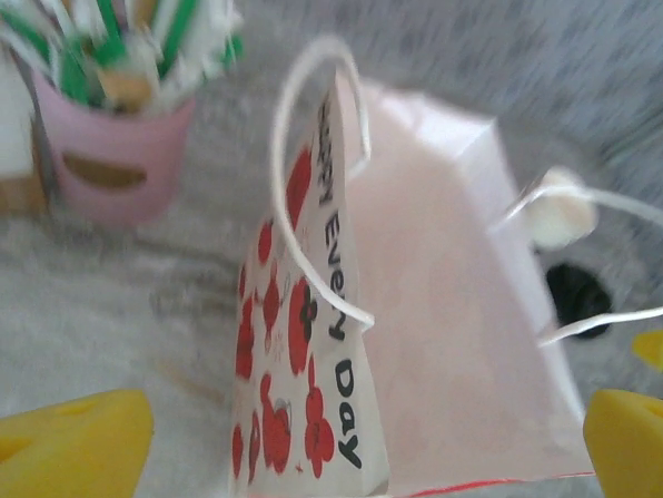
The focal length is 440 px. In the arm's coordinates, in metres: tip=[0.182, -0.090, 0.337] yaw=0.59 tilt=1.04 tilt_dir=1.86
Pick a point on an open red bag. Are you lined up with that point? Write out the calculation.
Open red bag: pixel (299, 316)
Going straight down, the gripper lands at: (180, 474)
Offset right in the picture ≈ 0.028 m
Offset up in the picture ≈ 0.075 m
Picture right, in the arm's axes = (cos(yaw), sin(yaw)) = (cos(0.59), sin(0.59)) = (0.831, 0.556)
Picture up, in the arm's axes = (-sin(yaw), cos(yaw)) = (-0.556, 0.831)
Move = offset right · picture right + offset up · picture up = 0.028 · (0.831, 0.556) + 0.075 · (-0.556, 0.831) = (-0.018, 0.078) m
Goal = tip + move = (0.182, -0.090) + (-0.018, 0.078) = (0.164, -0.012) m
Length of the move = √((-0.018)² + 0.078²) = 0.080 m
Lined up (within 0.02 m)? 0.080 ≥ 0.02, so no
